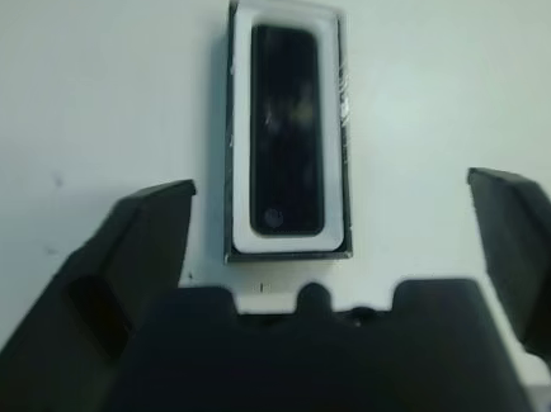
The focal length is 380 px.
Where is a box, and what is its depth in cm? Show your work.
Pixel: (288, 211)
Edge pixels: (288, 0), (288, 259)
Span in pixels = 259 - 0 = 259 px
Real span ~ 10.5 cm
Depth = focal length * real span / span in pixels = 380 * 10.5 / 259 = 15.4 cm
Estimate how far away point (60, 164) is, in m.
0.139
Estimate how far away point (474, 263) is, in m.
0.185
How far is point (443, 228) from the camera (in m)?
0.184
